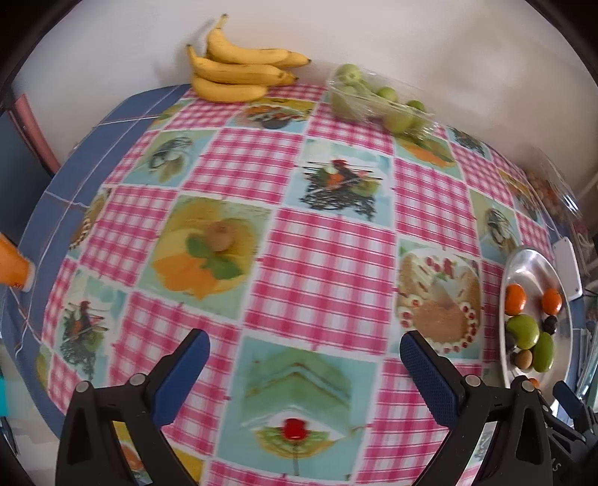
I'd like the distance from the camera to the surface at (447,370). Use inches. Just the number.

2.8

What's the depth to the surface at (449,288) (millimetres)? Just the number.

207

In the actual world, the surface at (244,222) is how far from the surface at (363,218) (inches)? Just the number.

4.8

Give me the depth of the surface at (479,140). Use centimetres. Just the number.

34.6

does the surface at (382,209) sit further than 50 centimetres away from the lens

No.

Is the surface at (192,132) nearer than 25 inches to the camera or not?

Yes.

